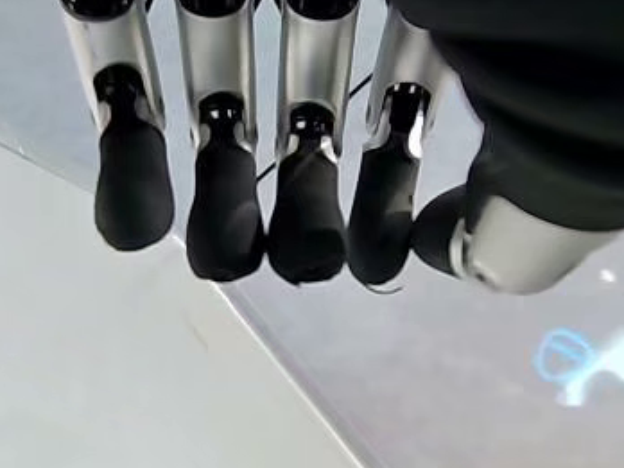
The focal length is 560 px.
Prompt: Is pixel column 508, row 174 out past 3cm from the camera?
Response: Yes.

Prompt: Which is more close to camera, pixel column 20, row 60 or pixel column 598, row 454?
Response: Pixel column 598, row 454.

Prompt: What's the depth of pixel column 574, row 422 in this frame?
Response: 49.1cm.

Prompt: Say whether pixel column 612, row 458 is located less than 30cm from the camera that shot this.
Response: No.

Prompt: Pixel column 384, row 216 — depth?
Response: 12.6cm.

